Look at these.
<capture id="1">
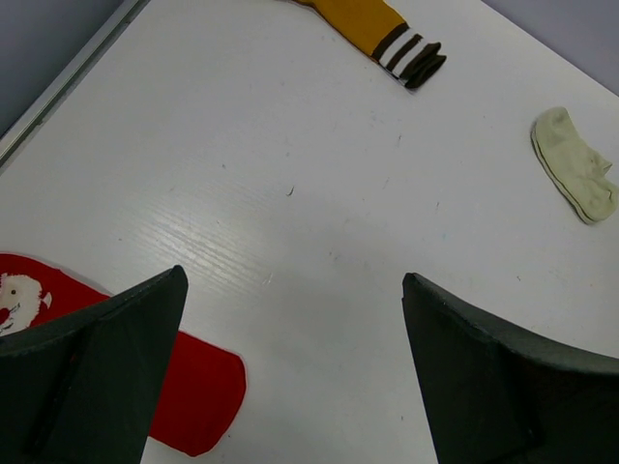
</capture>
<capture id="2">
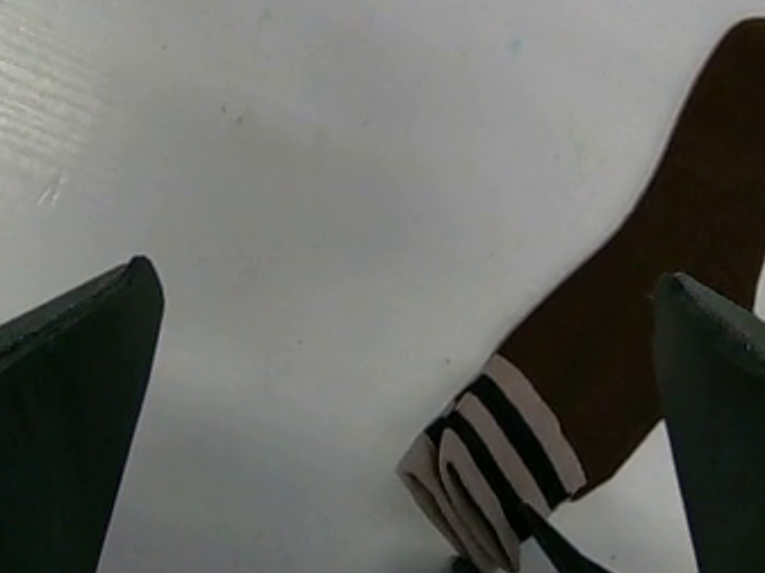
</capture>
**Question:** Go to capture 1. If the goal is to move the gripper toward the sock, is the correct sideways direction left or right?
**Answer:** left

